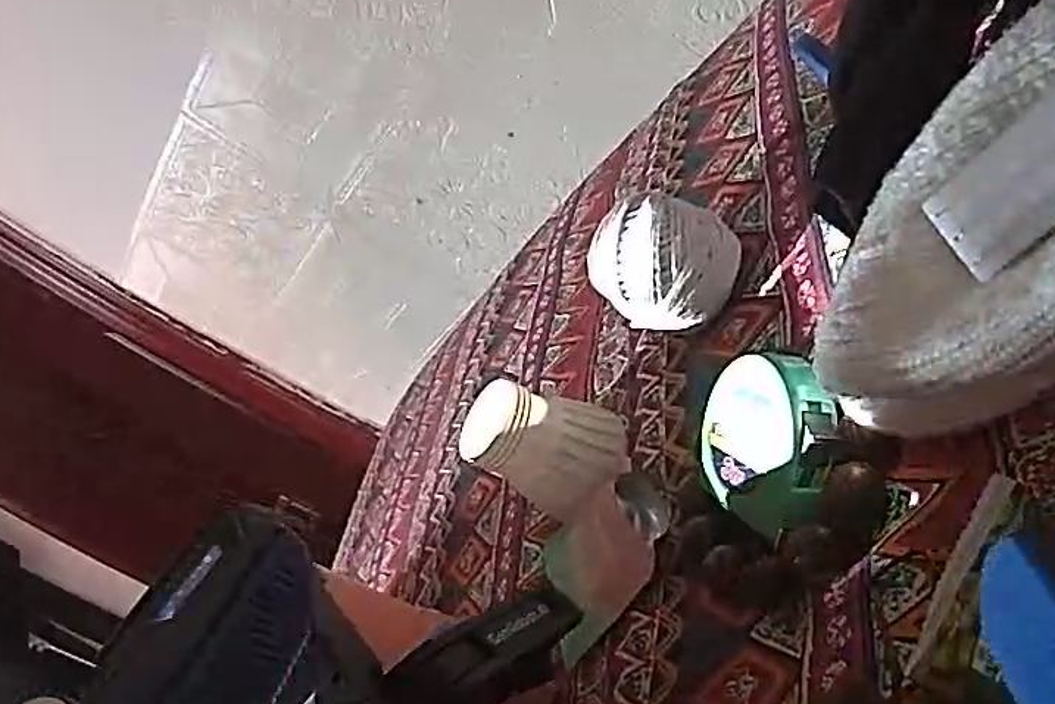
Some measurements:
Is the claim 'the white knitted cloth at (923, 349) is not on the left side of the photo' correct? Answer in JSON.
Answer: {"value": "yes"}
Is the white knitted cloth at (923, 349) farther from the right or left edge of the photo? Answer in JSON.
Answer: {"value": "left"}
